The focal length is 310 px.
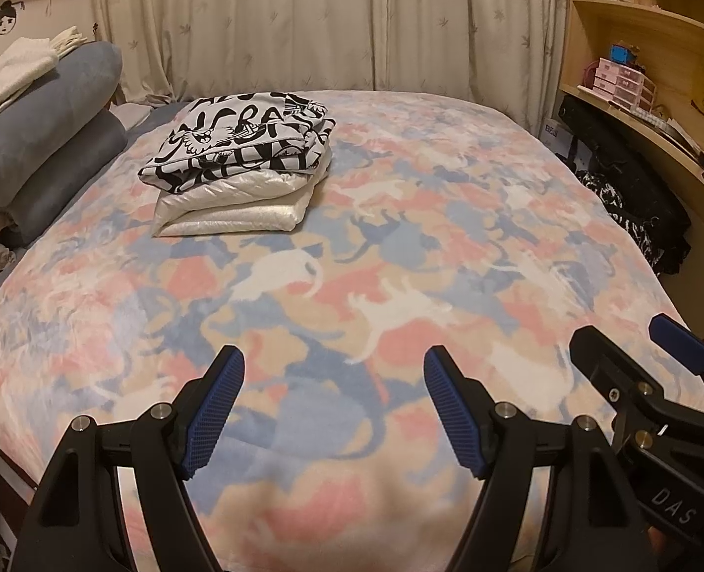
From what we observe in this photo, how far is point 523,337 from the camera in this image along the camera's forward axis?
0.751 ft

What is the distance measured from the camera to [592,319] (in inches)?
9.37

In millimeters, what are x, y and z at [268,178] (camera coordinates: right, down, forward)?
(-76, -98, 263)

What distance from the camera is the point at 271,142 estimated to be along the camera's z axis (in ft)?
0.839

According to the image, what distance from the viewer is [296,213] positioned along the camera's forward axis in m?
0.288

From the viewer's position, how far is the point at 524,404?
0.189 m

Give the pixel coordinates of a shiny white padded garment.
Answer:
(234, 206)

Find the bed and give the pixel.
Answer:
(517, 161)

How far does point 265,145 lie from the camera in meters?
0.255

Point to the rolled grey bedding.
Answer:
(46,142)

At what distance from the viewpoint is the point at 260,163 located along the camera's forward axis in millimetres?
261

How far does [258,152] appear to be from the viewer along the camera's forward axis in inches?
10.03

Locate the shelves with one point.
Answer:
(641, 52)

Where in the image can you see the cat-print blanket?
[393, 260]
